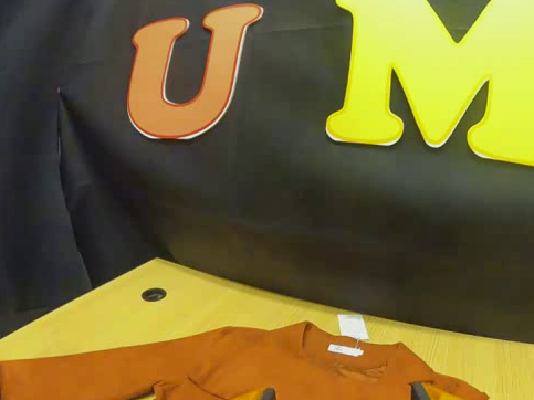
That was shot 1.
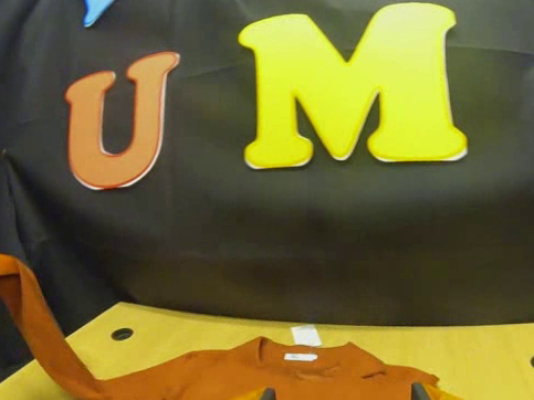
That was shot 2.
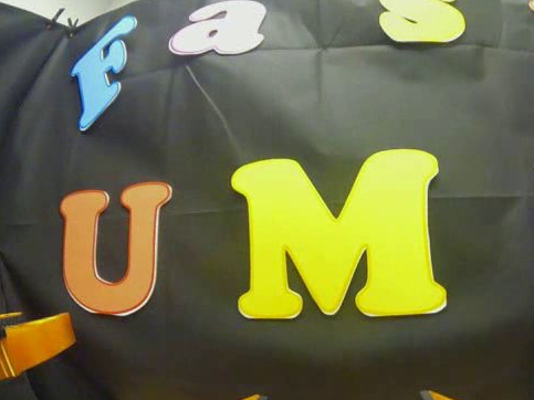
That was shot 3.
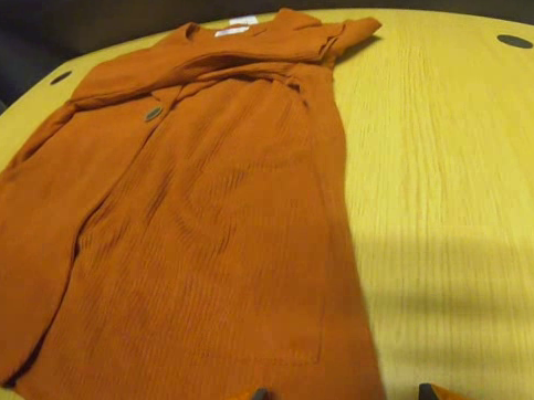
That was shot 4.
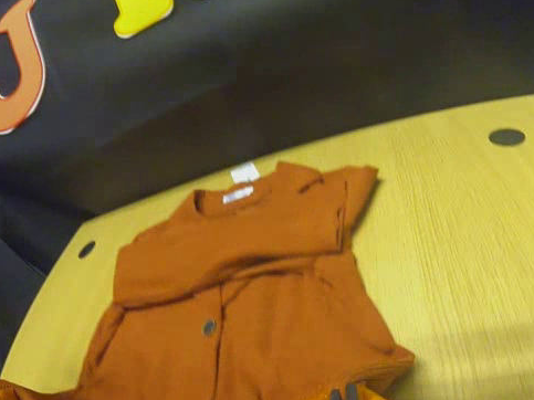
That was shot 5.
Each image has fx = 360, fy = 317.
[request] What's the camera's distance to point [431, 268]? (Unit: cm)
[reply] approximately 30.2 centimeters
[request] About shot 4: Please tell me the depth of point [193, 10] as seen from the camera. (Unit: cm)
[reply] approximately 59.8 centimeters
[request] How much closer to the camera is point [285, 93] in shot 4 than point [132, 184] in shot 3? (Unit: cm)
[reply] 38.7 centimeters
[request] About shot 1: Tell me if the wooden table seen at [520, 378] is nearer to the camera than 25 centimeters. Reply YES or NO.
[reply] NO
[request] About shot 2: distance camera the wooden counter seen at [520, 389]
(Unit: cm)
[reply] approximately 34.2 centimeters
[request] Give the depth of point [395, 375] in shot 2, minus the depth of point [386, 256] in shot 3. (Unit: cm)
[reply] -9.7 centimeters
